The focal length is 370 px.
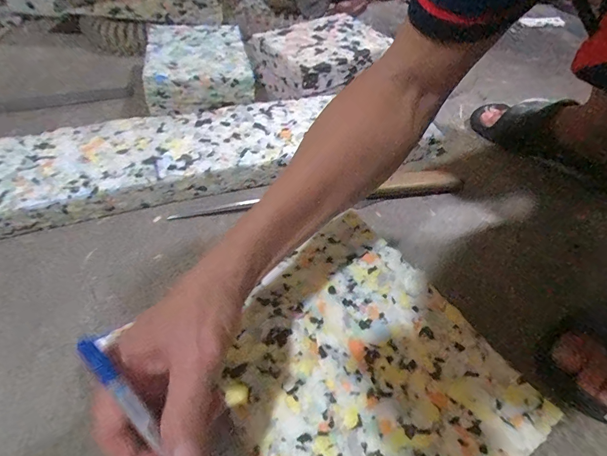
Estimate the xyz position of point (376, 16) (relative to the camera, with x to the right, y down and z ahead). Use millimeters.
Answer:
(196, -572, 999)

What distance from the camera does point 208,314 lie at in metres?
0.222

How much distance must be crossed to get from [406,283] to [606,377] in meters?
0.199

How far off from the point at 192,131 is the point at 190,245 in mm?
181

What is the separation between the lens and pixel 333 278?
15.10 inches

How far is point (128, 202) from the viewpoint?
0.473 m

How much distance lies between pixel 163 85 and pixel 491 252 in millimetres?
521

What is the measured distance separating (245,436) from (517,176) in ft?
1.747

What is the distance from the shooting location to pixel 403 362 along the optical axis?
0.328m

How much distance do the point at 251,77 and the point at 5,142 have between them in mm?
349

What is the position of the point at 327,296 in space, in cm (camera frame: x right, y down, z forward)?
(2.4, 6.8, 37.0)

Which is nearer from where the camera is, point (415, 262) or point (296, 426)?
point (296, 426)

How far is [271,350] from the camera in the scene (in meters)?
0.330

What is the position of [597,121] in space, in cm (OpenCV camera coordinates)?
(43.6, -15.8, 54.8)

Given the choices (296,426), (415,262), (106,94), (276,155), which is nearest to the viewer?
(296,426)

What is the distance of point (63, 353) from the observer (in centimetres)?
36.3

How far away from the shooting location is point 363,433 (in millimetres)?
291

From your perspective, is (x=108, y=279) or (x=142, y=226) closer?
(x=108, y=279)

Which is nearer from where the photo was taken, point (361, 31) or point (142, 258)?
point (142, 258)

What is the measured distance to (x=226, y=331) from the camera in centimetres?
22.3

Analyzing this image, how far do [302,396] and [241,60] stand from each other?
52.8 cm

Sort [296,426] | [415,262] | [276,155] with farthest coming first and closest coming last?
[276,155]
[415,262]
[296,426]

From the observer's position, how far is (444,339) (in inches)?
13.56
